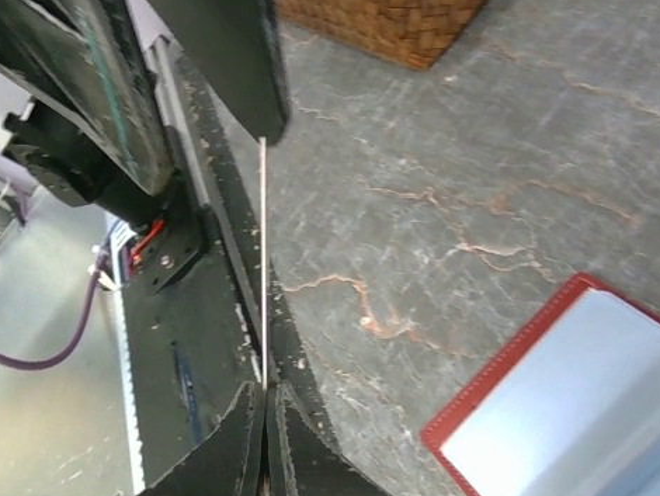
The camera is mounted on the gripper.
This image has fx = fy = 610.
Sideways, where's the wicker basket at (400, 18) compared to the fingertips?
In the left-right direction, the wicker basket is displaced from the claw by 0.077m to the right.
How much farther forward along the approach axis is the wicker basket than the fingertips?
Along where the gripper points, the separation between its tips and the wicker basket is 0.284m.
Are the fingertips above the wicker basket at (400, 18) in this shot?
No.
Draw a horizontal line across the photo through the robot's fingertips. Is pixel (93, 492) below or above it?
In the photo, pixel (93, 492) is below the robot's fingertips.
